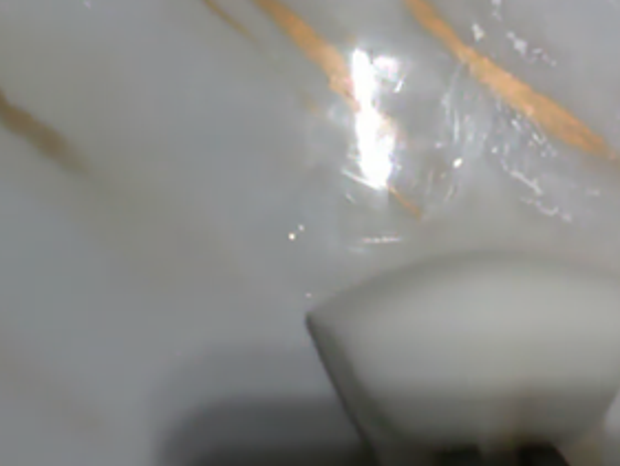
Which is closest to the camera between the point at (552, 383) and the point at (38, 369)?
The point at (552, 383) is nearer the lens.
In this picture, how far from the camera is the point at (334, 219)? Measure in cm. Roughly is fine.
I'd say 23 cm.
Estimate the camera's range to the point at (250, 40). Measure in cm. Roughly is fine.
Depth: 23 cm.
How far off is the point at (1, 297) from whoever took this picture? Measure in cm. Roughly is fine.
Its depth is about 23 cm.
